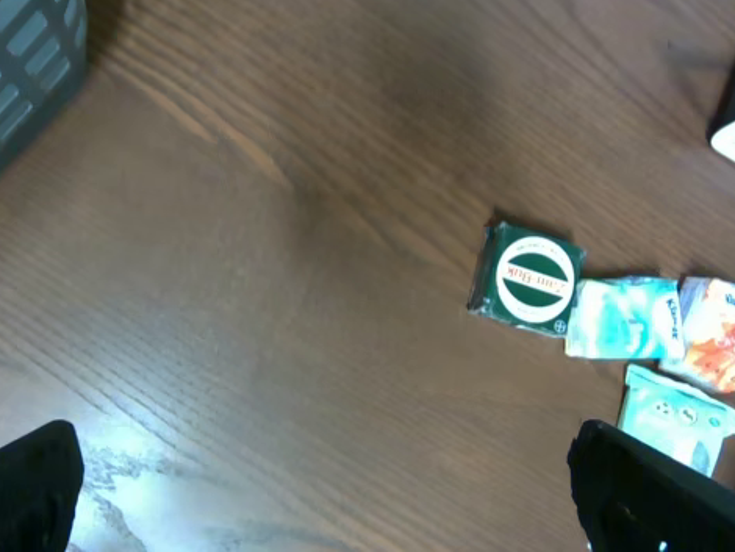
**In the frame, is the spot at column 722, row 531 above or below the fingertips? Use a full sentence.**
The spot at column 722, row 531 appears below the fingertips in the frame.

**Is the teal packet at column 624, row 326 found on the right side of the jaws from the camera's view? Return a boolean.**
true

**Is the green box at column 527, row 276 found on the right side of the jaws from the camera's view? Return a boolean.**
true

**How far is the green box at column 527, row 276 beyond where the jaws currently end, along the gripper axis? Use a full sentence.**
Looking down the gripper's axis, the fingertips are behind the green box at column 527, row 276 by 0.225 metres.

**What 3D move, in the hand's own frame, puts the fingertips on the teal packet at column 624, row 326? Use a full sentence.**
Measured from the fingertips in the gripper's own frame, the teal packet at column 624, row 326 lies 0.200 metres to the right, 0.106 metres down and 0.213 metres forward.

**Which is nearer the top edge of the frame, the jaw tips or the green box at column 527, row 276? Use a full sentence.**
The green box at column 527, row 276 is closer to the top edge than the jaw tips.

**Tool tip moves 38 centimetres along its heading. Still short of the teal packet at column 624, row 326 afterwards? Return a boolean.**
false

